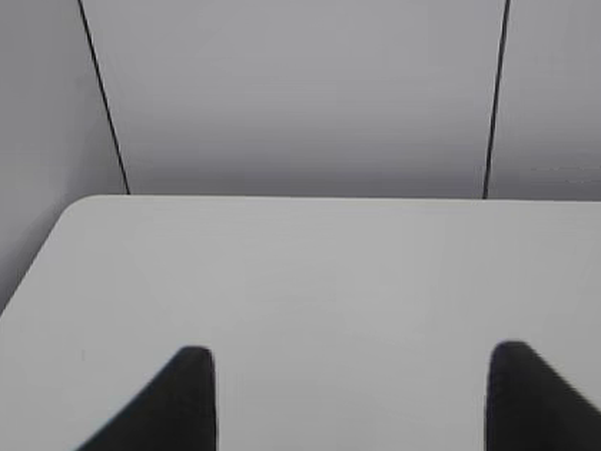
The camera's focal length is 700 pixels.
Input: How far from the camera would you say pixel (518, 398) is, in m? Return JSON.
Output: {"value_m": 0.101}
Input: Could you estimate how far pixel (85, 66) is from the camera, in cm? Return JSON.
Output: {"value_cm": 65.3}
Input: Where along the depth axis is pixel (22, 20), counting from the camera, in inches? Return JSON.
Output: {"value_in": 21.9}
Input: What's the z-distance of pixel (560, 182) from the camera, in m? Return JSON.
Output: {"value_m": 0.674}
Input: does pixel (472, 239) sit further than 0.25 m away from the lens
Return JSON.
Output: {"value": true}
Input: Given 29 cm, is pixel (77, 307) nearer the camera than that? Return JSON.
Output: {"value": false}
